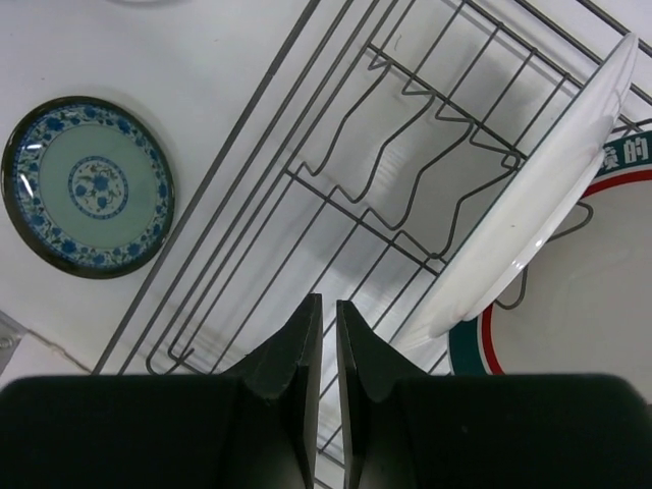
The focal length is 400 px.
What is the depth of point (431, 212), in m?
0.326
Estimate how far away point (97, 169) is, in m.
0.337
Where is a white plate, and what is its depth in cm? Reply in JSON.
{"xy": [535, 203], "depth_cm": 15.0}
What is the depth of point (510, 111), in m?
0.306
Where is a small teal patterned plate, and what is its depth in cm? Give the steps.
Location: (89, 185)
Opposite edges: (88, 98), (88, 277)
Apparent size = 277 − 98 = 179 px
True size ≈ 15.0 cm
Distance = focal length × true size / apparent size = 400 × 15.0 / 179 = 33.5 cm
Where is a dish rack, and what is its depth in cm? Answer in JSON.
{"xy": [302, 221], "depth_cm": 33.4}
